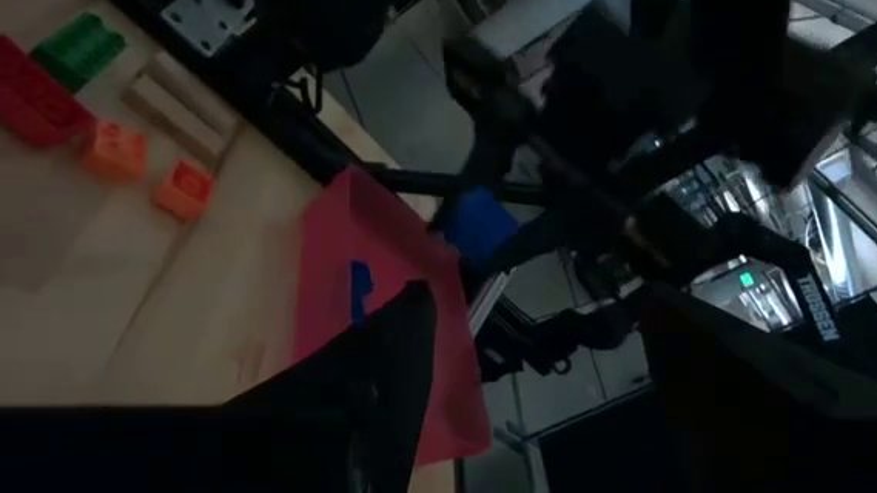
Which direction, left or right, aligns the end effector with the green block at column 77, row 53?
Left
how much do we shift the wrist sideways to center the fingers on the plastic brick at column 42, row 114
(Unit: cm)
27.9cm left
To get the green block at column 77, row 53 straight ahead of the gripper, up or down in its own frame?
Up
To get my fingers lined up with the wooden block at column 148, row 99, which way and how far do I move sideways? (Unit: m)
0.280m left
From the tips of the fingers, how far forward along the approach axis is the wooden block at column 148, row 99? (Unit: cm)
About 29.3cm
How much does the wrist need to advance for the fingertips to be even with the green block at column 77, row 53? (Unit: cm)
About 26.0cm
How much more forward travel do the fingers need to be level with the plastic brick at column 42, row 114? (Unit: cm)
About 19.7cm
